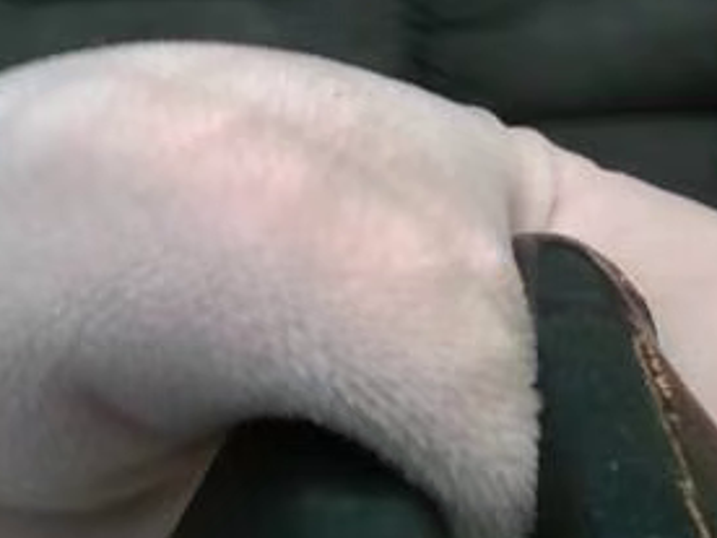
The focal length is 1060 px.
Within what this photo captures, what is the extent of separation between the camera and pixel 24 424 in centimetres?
6.4

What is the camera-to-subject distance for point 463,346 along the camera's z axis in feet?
0.196

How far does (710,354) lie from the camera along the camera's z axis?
9.9cm

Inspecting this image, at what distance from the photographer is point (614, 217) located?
11.0cm

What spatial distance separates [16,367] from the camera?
2.45 inches

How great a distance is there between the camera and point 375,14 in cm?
96.0

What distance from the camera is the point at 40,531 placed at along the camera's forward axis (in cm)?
7.0

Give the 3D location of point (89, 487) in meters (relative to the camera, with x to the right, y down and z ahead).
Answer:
(-0.017, 0.014, 0.066)

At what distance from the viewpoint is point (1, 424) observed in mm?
64

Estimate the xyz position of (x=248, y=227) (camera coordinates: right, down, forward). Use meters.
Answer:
(-0.006, -0.002, 0.061)

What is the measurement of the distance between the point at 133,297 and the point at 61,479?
14 mm

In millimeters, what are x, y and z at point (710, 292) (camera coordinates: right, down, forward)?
(34, 2, 106)

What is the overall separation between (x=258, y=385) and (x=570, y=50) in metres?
0.943

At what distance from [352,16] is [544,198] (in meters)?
0.881

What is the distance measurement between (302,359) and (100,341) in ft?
0.041

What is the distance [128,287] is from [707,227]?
0.076 m

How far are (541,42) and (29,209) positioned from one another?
934mm

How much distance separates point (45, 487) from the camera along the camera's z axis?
0.218 feet
